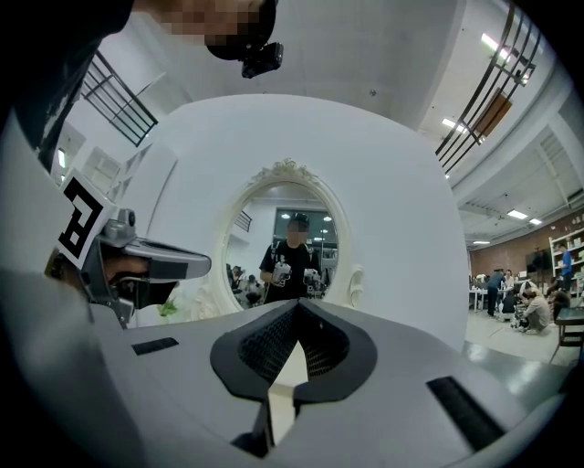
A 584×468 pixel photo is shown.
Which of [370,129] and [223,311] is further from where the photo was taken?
[370,129]

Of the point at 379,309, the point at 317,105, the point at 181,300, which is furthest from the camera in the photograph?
the point at 317,105

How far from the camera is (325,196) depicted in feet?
1.654

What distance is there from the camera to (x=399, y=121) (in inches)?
28.52

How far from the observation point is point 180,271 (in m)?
0.117

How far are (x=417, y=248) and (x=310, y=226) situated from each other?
1.402 ft

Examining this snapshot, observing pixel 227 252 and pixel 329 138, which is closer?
pixel 227 252

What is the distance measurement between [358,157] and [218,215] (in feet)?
2.211

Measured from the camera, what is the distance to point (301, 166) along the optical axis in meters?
0.532

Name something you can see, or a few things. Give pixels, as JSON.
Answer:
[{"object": "mirror", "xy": [288, 242]}]

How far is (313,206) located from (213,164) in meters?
0.589

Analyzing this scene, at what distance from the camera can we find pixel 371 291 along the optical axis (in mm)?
398

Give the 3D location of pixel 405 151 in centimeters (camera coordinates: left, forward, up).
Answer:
(-59.8, 56.8, 44.4)

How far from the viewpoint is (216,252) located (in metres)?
0.498

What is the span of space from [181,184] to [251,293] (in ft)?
2.431

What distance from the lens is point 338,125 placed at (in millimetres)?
647

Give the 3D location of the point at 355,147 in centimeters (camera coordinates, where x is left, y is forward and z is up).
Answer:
(-29.0, 58.1, 41.5)

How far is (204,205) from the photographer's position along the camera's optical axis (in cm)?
56.2
